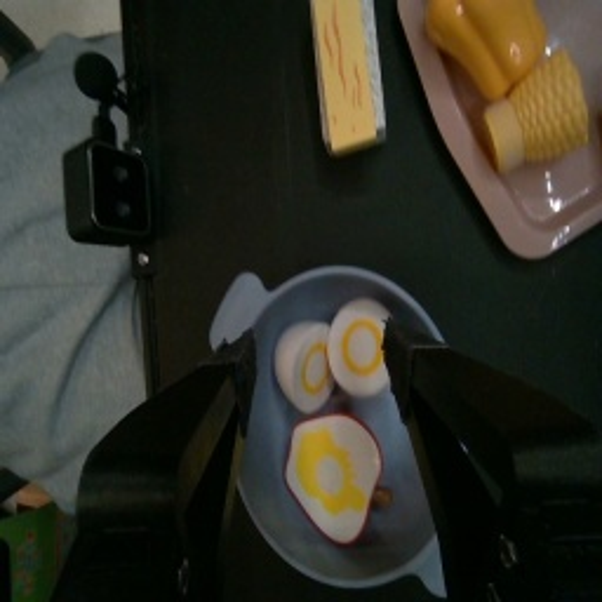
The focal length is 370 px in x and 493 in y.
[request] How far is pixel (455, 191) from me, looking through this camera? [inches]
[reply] 9.3 in
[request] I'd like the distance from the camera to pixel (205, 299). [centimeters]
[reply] 27.8 cm
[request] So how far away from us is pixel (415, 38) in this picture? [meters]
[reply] 0.236 m
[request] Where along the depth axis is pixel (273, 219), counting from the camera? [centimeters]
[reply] 26.5 cm
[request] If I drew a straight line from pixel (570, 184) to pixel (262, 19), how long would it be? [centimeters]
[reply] 22.2 cm
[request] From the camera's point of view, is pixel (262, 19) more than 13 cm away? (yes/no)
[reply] Yes
